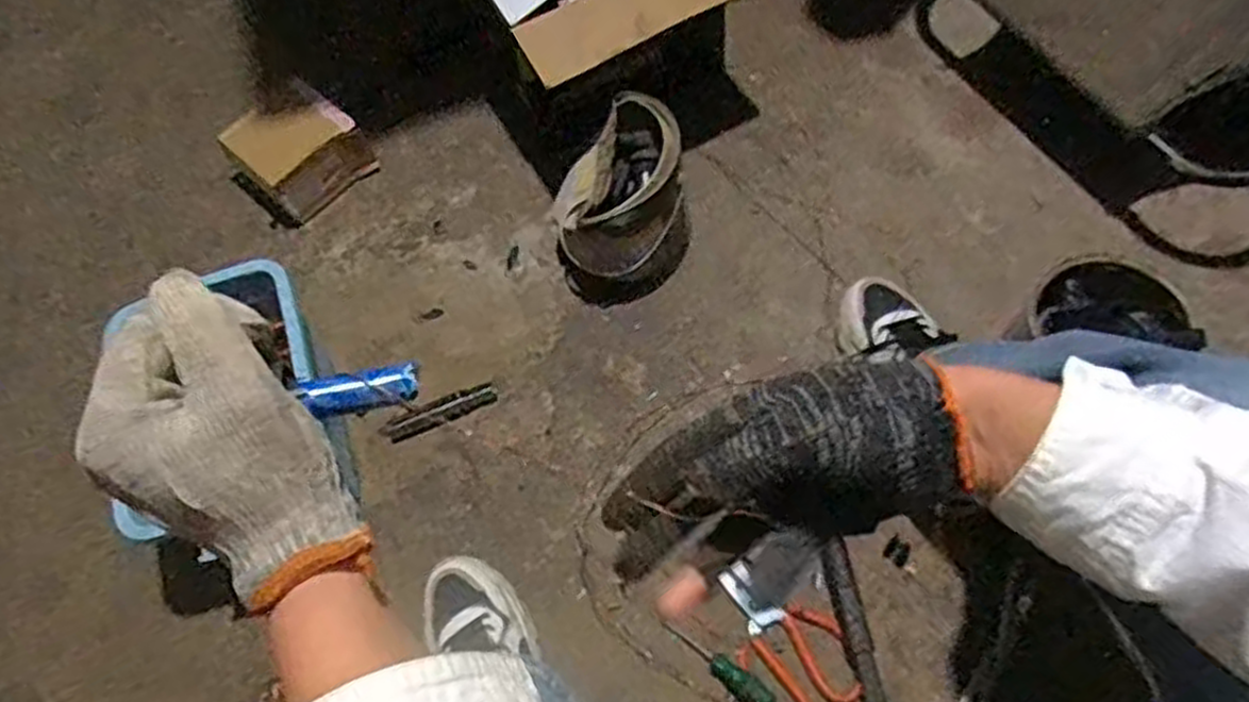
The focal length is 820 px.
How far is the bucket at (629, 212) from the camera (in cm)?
91.2
